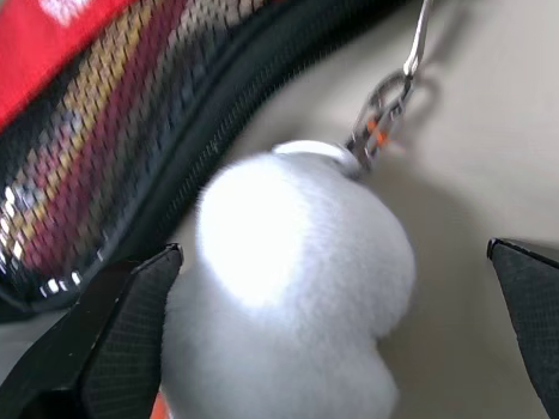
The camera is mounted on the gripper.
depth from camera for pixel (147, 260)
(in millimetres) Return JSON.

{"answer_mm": 85}

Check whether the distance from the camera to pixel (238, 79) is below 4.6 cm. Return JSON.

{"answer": false}

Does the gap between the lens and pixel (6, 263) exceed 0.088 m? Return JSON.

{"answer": true}

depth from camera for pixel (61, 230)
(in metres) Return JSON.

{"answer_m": 0.125}

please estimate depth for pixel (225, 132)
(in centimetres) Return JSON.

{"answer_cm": 11.9}

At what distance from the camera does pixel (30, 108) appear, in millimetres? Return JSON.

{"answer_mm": 136}

